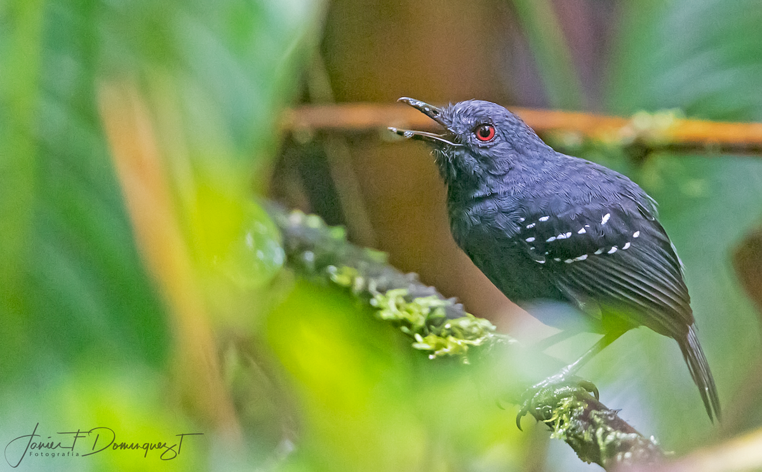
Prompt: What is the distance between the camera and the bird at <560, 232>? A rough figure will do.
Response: approximately 20cm

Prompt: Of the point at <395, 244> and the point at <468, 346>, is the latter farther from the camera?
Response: no

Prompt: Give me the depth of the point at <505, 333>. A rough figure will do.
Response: approximately 23cm

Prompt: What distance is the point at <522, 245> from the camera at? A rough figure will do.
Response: approximately 20cm

